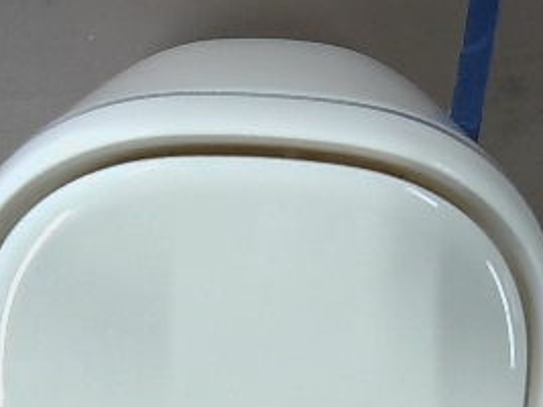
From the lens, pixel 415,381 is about 7 inches away.
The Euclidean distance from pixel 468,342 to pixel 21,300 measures 3 inches.
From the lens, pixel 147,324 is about 7 inches away.
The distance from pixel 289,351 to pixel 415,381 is 1 inch.
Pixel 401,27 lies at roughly 12 inches from the camera.
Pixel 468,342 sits 7 inches from the camera.
